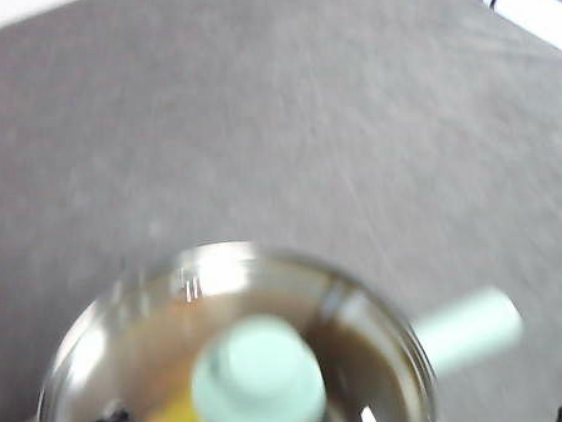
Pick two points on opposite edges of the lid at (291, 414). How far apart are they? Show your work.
True size ≈ 15.4 cm
Opposite edges: (39, 420), (432, 412)
Apparent size = √((432 - 39)² + (420 - 412)²) = 393 px
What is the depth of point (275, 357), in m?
0.20
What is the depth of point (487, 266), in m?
0.49
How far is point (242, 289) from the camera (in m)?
0.26
